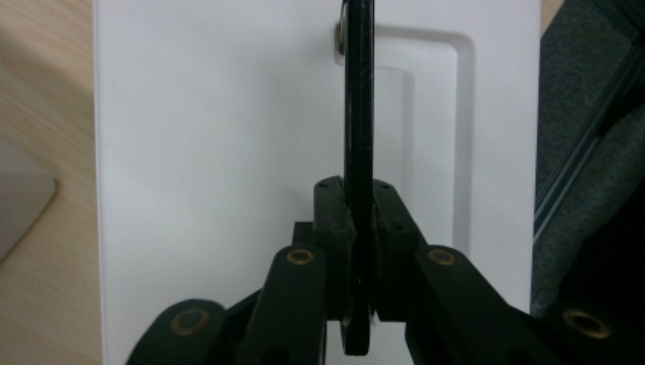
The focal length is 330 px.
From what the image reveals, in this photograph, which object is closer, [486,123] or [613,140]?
[486,123]

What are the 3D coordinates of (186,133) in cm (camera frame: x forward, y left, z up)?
(19.8, 8.1, 2.9)

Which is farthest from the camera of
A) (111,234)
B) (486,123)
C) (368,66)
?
(486,123)

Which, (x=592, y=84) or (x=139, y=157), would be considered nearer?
(x=139, y=157)

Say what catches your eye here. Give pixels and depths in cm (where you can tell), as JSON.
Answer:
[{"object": "bin", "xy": [19, 206], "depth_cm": 17.9}, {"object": "thin black handle strap", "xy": [358, 98], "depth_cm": 8.9}, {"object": "lid", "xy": [212, 137]}]

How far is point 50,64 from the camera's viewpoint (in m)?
0.21

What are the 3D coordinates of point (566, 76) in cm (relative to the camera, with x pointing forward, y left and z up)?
(98.9, -73.8, 31.8)

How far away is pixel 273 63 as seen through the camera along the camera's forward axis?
20.2 centimetres

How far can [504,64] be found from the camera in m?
0.22

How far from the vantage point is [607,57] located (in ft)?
3.33

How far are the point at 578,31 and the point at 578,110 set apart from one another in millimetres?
238

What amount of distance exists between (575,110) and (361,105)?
47.34 inches

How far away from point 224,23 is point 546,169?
107.7 cm

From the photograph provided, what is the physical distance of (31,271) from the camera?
0.21 meters

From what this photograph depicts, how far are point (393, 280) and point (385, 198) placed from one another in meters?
0.03

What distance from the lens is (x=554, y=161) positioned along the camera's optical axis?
989 millimetres

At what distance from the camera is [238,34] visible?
200mm

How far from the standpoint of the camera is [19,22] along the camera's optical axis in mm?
208
